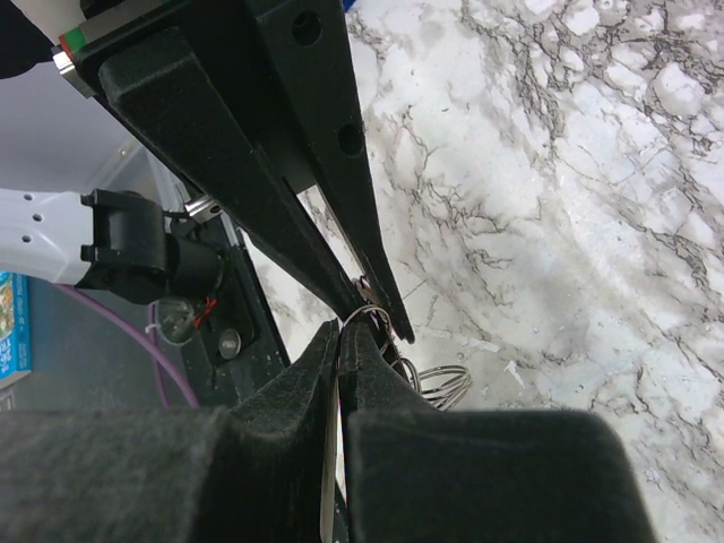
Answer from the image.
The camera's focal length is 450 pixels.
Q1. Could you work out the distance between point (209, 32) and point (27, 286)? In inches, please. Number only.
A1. 31.6

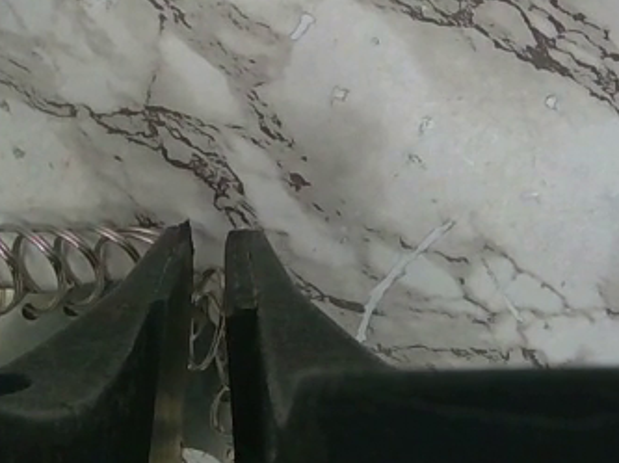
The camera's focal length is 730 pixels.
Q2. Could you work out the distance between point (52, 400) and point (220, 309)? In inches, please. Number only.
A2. 4.1

